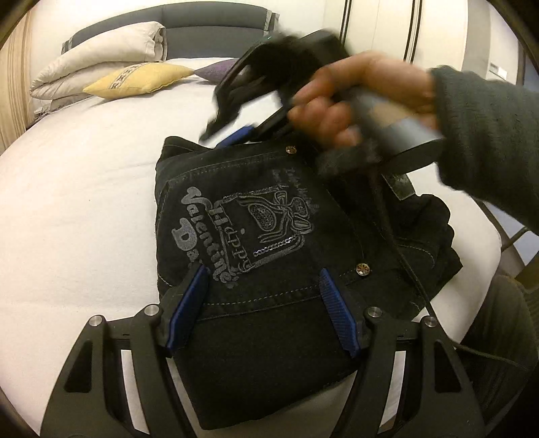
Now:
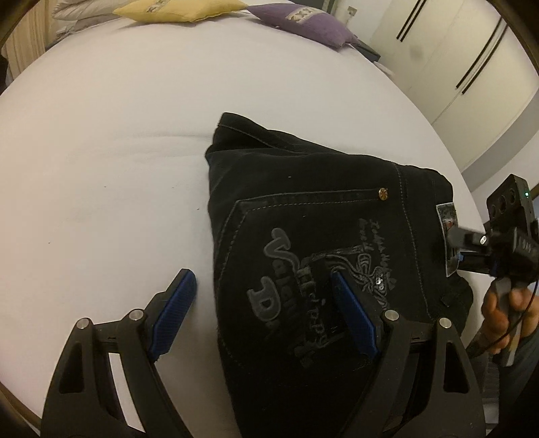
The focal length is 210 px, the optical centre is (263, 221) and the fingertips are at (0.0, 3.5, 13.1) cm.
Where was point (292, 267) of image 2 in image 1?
[204, 208]
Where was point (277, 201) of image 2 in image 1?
[193, 173]
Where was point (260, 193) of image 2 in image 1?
[181, 172]
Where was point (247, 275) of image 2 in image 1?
[171, 221]
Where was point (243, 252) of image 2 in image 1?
[169, 208]
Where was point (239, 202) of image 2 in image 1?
[167, 181]
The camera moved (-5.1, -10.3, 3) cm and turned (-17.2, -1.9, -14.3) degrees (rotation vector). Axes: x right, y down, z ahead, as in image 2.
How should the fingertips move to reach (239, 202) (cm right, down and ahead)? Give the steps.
In image 1: (167, 181)
Lens distortion: too large to triangulate
Estimated depth ~ 13.0 cm
Right of the camera = (x - centre x) * depth / focal length = (239 - 263) * 13.0 / 210 = -1.5 cm
Down from the camera = (y - centre y) * depth / focal length = (202 - 221) * 13.0 / 210 = -1.2 cm
Offset = (right, down, depth) - fingertips = (-1.5, -1.2, 13.0) - (0.0, 3.5, 13.1) = (-1.5, -4.7, -0.1) cm
Between the fingers? no
